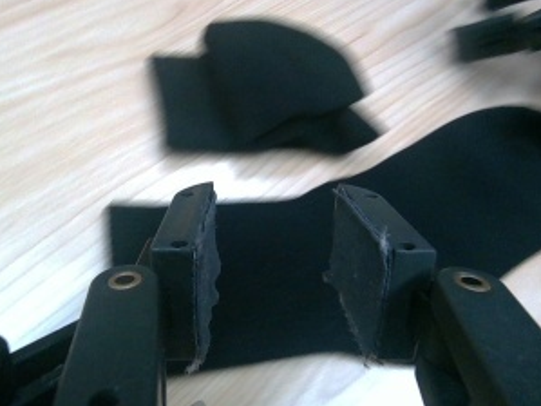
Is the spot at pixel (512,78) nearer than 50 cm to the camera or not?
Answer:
Yep
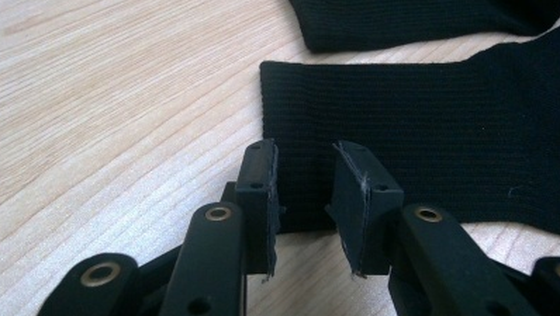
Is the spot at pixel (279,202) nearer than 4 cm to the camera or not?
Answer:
Nope
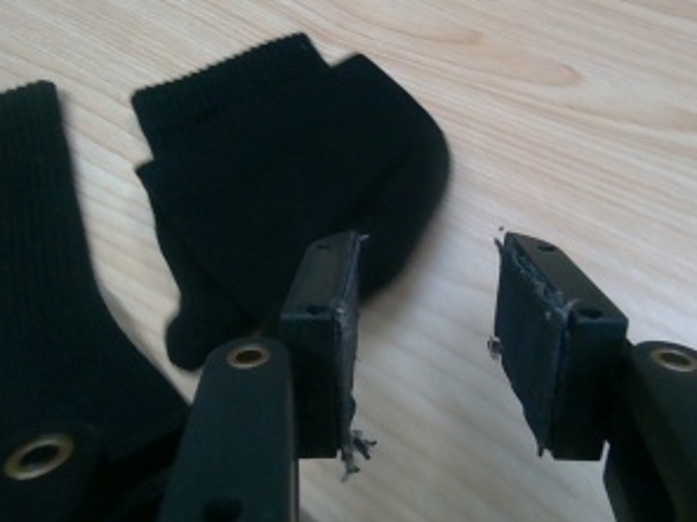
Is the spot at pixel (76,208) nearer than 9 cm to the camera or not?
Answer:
Nope
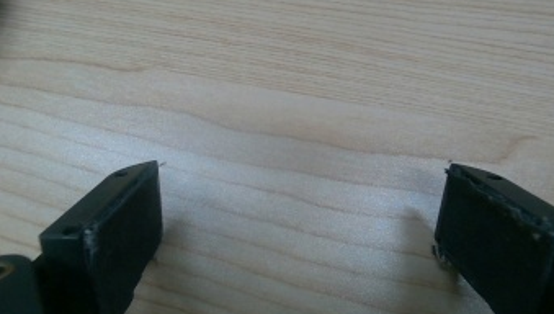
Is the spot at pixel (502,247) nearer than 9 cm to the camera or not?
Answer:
Yep
